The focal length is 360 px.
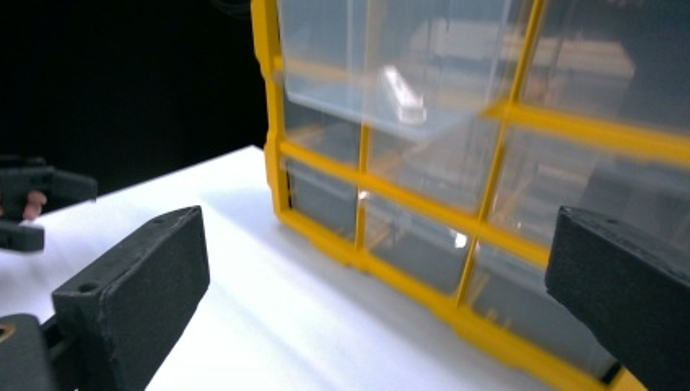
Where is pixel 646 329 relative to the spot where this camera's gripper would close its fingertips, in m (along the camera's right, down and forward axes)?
(0.050, 0.020, -0.044)

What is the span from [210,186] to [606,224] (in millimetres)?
555

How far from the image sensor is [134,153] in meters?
1.392

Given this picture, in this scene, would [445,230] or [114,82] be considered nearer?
[445,230]

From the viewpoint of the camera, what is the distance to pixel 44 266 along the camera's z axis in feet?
1.312

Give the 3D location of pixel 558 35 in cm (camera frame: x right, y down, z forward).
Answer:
(12.6, -9.4, 20.6)

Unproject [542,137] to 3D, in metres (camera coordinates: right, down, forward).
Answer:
(0.129, -0.037, 0.229)

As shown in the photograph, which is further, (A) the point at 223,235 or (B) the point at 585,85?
(A) the point at 223,235

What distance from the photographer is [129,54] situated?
122.4cm

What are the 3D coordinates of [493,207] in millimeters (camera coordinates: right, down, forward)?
(115, 10, 271)

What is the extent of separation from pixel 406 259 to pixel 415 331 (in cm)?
6.8

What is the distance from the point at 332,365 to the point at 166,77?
138.4cm

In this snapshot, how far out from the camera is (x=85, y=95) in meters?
1.185

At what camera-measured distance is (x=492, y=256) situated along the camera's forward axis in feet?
0.902

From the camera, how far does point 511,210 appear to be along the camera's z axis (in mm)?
263

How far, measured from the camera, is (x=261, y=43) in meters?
0.364

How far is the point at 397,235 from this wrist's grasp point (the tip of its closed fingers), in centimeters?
24.8

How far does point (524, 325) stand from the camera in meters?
0.290

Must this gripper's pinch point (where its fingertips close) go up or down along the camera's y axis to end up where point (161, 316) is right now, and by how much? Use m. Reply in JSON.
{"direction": "down", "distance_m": 0.019}

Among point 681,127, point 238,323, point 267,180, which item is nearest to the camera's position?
point 681,127

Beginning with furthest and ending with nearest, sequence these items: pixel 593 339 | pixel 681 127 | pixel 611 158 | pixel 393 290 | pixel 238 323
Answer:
1. pixel 393 290
2. pixel 238 323
3. pixel 593 339
4. pixel 611 158
5. pixel 681 127

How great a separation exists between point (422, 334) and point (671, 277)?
288 mm

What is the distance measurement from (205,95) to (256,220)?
47.81 inches

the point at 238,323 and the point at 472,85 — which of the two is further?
the point at 238,323

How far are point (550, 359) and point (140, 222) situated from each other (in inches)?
19.31

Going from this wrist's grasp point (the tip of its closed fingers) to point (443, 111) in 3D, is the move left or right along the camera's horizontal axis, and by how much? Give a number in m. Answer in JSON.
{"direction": "right", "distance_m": 0.051}

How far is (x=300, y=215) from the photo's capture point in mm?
450
